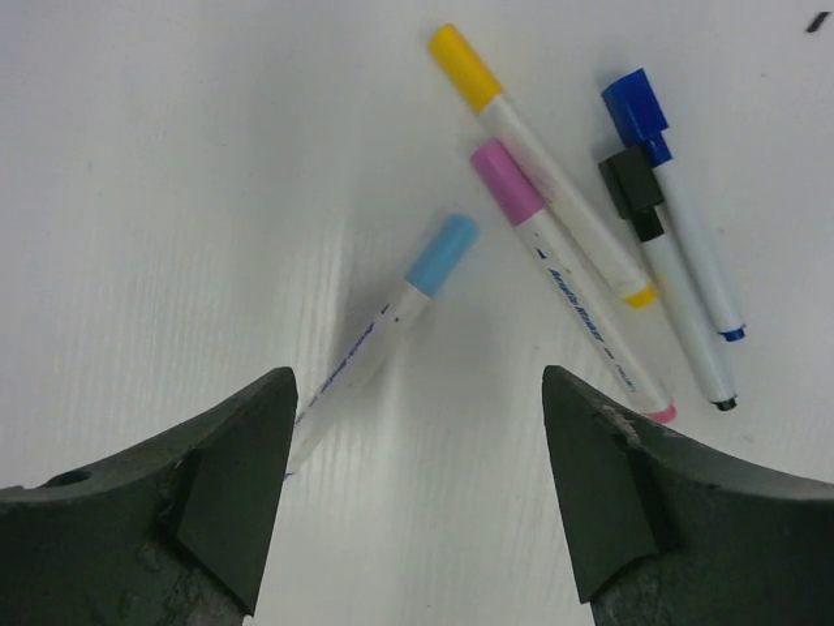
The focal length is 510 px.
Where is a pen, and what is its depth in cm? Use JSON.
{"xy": [549, 244], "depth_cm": 18.1}
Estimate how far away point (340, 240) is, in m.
0.191
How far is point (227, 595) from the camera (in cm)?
9.6
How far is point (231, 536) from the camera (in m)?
0.099
